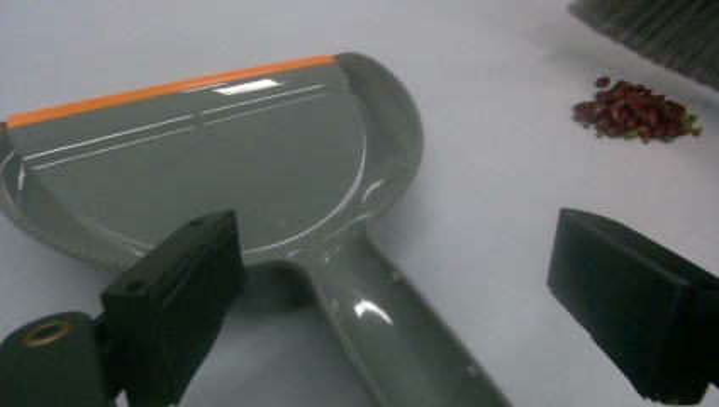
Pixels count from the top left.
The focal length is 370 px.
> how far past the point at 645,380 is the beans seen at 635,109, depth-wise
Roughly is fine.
19 cm
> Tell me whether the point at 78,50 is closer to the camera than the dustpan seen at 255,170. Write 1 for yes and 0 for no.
0
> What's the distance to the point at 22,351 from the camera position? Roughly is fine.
5 cm
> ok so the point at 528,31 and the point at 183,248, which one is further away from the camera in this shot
the point at 528,31
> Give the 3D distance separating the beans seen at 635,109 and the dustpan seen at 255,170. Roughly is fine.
26 cm
